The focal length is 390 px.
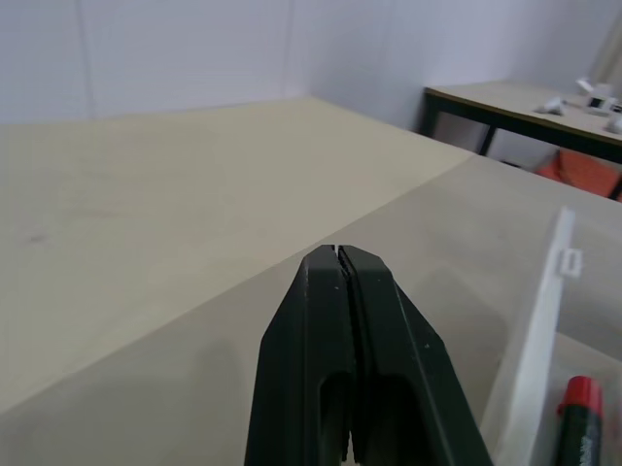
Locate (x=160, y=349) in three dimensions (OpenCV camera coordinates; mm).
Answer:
(-76, 58, 195)

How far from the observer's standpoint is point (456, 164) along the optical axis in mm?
560

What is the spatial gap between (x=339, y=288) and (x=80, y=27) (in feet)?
1.723

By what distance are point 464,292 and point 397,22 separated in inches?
30.46

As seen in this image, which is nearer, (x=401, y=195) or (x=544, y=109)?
(x=401, y=195)

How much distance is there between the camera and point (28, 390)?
6.52 inches

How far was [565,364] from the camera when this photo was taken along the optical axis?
0.213 meters

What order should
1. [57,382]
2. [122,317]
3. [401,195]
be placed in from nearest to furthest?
[57,382]
[122,317]
[401,195]

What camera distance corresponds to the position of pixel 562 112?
98.2cm

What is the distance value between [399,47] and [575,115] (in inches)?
20.81

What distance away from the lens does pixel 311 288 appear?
7.2cm

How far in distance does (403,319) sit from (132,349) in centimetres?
17.0

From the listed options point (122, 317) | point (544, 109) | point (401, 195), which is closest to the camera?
point (122, 317)

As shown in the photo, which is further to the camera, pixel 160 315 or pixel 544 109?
pixel 544 109

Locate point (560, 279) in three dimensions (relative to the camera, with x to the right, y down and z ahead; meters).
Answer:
(0.116, 0.020, 0.179)

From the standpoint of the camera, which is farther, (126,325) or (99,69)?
(99,69)

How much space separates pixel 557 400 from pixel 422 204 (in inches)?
9.52

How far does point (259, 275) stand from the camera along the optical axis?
25.8cm

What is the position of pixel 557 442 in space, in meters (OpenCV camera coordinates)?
(0.111, 0.093, 0.172)

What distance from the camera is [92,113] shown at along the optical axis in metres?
0.489

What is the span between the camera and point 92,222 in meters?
0.283

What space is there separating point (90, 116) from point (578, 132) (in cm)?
99.3

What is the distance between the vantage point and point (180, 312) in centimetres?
21.9
